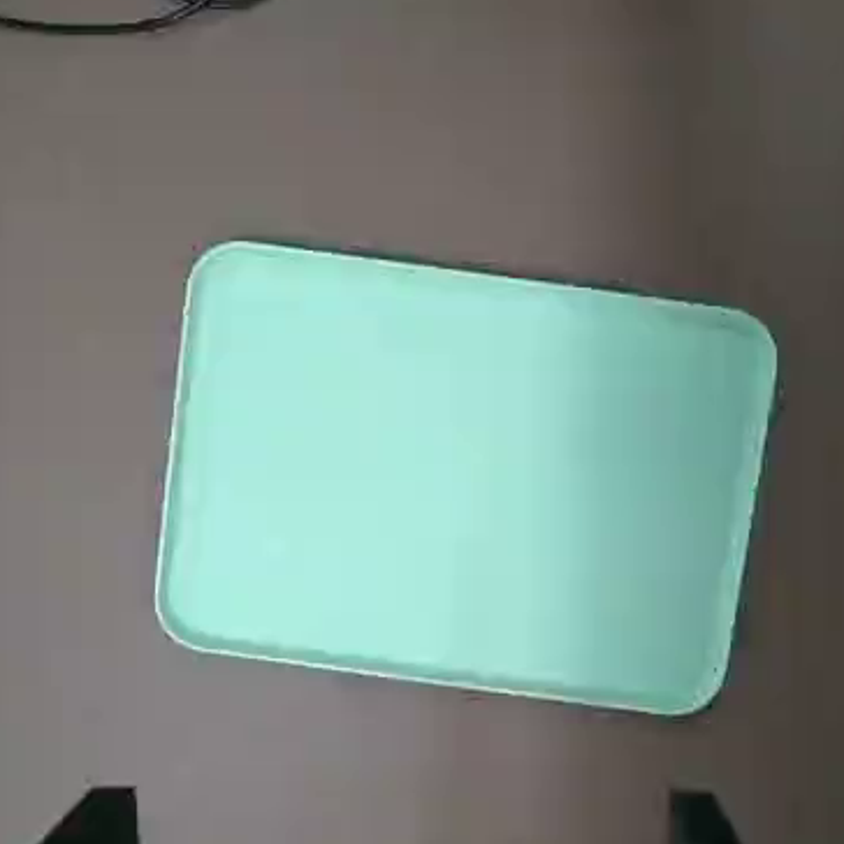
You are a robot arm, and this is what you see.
Input: Teleop check — nudging the hand 89 cm forward, would it still be short of the green tray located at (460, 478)? Return a boolean.
Output: False
Input: how far up or down should you move the gripper, in its own frame, to line up on the green tray?
Output: 1.8 cm up
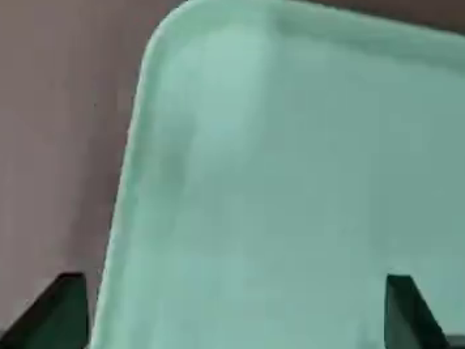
Input: Teleop check — nudging the hand 8.2 cm forward, would it still be short of the green tray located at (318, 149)? Return a boolean.
Output: False
Input: how far up or down should you move the gripper, in its own frame, to line up on the green tray?
Output: 3.3 cm up
